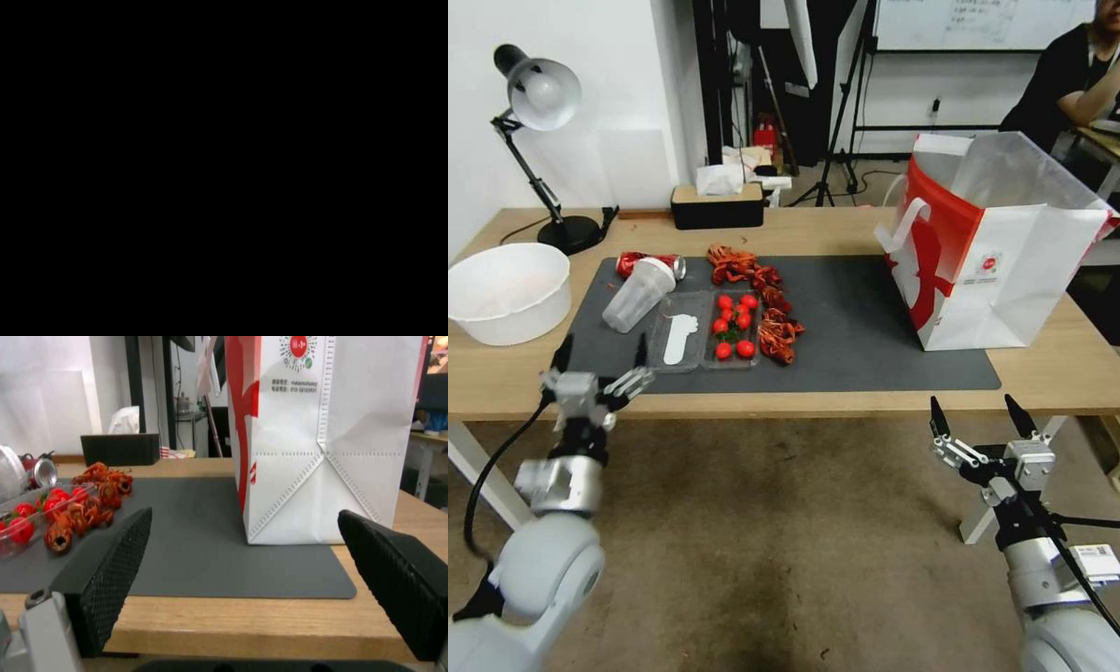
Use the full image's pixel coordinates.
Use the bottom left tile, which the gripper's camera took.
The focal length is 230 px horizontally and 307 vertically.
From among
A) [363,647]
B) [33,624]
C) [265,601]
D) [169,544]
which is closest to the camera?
[33,624]

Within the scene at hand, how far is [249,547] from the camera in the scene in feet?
0.985

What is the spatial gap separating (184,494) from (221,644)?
12.97 inches

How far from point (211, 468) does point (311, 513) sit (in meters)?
0.417

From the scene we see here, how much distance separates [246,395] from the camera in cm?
28.4

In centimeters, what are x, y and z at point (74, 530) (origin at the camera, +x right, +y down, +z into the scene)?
(-22.5, 3.1, 33.5)

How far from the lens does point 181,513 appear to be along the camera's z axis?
40.2cm

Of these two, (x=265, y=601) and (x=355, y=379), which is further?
(x=355, y=379)

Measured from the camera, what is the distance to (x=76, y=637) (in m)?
0.071

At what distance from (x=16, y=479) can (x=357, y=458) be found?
0.625 metres

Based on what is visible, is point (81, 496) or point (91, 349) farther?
point (91, 349)

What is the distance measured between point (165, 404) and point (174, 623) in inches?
50.57

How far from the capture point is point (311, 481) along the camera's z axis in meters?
0.283

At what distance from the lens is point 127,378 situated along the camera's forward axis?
97.8 cm

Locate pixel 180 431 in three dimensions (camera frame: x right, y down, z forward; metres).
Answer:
(-0.343, -0.422, 1.758)

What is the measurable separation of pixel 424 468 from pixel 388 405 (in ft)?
3.944

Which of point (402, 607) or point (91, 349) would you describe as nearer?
point (402, 607)

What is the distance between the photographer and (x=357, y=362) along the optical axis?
252mm

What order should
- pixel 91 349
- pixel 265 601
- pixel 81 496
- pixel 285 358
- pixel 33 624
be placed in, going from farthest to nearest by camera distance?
1. pixel 91 349
2. pixel 81 496
3. pixel 285 358
4. pixel 265 601
5. pixel 33 624

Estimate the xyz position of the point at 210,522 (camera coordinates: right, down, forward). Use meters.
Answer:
(-0.022, 0.024, 0.369)

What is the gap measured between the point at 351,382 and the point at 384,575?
0.226 m

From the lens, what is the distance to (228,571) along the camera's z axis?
257 millimetres

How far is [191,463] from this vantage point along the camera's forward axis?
2.429ft
